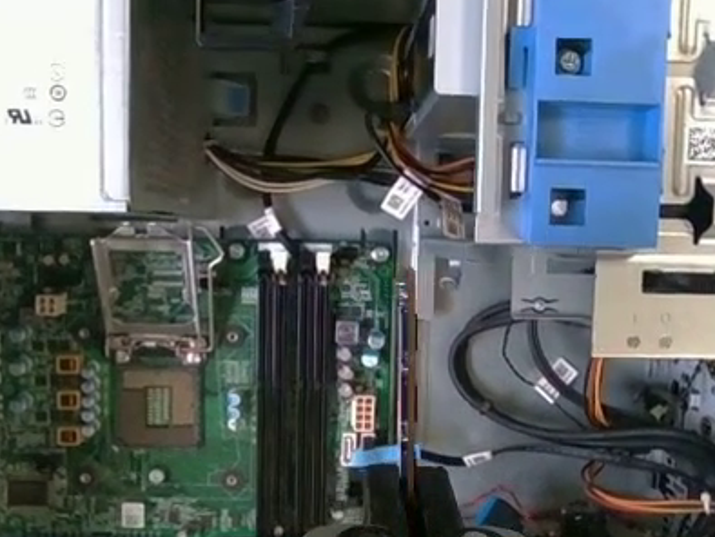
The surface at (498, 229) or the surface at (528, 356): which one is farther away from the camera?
The surface at (528, 356) is more distant.
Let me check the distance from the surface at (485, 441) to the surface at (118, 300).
Just about 0.206 meters.
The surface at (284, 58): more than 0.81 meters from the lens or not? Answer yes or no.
no
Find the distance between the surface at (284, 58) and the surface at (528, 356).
Somewhere around 0.202 meters.
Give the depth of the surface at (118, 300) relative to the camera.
Roughly 0.361 meters from the viewpoint.
